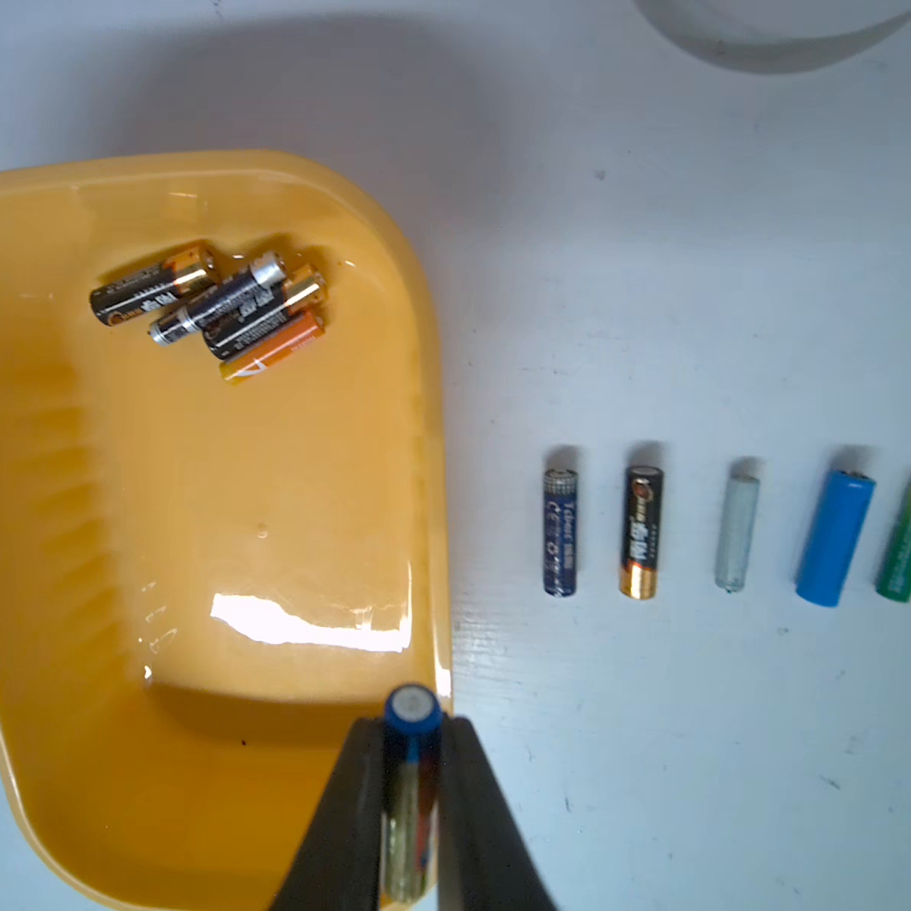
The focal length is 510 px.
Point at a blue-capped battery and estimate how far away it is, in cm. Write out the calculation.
Pixel: (846, 495)
Edge pixels: (812, 602), (853, 472)
Apparent span = sqrt((853 - 812)^2 + (602 - 472)^2) = 136 px
Real span ≈ 4.9 cm
Distance = focal length * real span / apparent span = 510 * 4.9 / 136 = 18.4 cm
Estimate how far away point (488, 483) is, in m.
0.21
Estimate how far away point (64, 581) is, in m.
0.21
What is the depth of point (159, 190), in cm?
14.9
